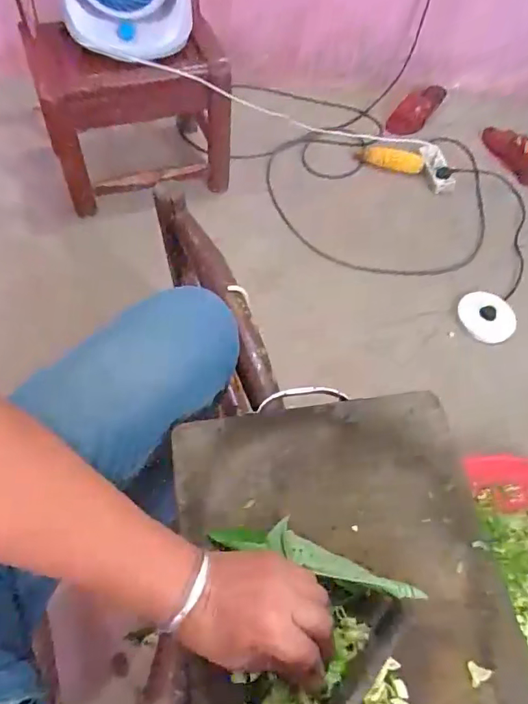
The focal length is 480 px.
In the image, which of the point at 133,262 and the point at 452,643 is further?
the point at 133,262

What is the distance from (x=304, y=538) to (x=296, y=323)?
0.692 metres

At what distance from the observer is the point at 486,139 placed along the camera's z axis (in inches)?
51.75

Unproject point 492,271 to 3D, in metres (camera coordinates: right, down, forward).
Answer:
(0.522, -0.183, 1.099)

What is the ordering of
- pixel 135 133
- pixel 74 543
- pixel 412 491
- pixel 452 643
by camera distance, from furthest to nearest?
pixel 135 133 → pixel 412 491 → pixel 452 643 → pixel 74 543

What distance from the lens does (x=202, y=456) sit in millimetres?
460

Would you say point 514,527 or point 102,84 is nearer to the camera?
point 514,527

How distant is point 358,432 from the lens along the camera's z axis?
474 millimetres

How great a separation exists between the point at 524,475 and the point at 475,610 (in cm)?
52.3

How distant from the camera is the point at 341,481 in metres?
0.453

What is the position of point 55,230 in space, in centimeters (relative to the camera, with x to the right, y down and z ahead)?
(-52.7, -30.8, 121.6)

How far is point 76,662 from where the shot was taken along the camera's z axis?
0.682 metres

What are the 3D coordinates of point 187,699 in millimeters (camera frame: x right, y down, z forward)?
(-61, 275, 382)

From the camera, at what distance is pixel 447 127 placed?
4.745 ft

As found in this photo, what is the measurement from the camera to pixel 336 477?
454 millimetres

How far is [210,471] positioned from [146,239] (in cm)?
86.8

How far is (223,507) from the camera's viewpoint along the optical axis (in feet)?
1.448

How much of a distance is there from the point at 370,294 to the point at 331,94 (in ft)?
2.802

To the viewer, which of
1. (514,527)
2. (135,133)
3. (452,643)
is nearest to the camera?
(452,643)

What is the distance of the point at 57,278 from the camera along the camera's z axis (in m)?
1.286

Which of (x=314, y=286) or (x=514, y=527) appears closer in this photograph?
(x=514, y=527)

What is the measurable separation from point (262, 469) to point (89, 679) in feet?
1.577

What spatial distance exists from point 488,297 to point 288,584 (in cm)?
91.2
